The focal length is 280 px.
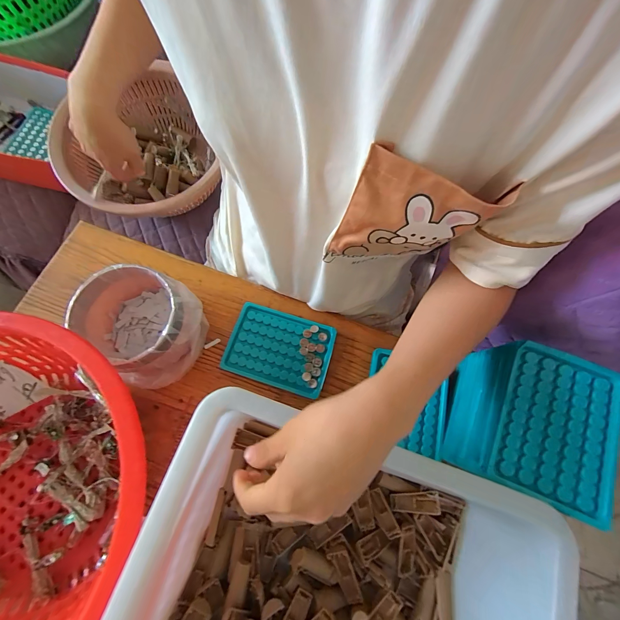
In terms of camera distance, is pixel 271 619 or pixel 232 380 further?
pixel 232 380

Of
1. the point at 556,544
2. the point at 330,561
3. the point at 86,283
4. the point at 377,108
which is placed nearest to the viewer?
the point at 377,108

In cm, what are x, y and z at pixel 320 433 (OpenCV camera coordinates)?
(0.6, 8.0, 18.2)

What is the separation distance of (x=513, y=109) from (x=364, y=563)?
0.39m

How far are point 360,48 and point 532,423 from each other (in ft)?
1.03

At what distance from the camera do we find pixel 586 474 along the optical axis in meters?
0.24

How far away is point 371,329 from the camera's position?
38.8 cm

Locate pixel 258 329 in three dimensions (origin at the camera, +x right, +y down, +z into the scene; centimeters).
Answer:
(-7.0, 2.6, 38.4)

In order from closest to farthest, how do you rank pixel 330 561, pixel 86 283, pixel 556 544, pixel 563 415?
pixel 556 544 → pixel 563 415 → pixel 330 561 → pixel 86 283

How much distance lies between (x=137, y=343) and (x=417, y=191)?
36.9 centimetres

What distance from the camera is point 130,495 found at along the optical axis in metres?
0.23

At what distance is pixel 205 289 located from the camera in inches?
16.09

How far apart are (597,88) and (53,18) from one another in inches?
33.85

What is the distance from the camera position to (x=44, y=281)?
15.71 inches

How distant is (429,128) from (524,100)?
4.9 cm

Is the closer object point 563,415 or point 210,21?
point 210,21

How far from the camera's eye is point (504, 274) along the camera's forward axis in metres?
0.24

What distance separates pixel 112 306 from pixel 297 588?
1.231ft

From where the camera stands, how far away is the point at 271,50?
0.545 ft

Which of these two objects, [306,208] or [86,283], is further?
[86,283]

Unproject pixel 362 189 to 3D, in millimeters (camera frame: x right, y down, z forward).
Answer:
(36, -84, 197)

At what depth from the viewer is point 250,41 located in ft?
0.54

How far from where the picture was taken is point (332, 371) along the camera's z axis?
1.229 ft
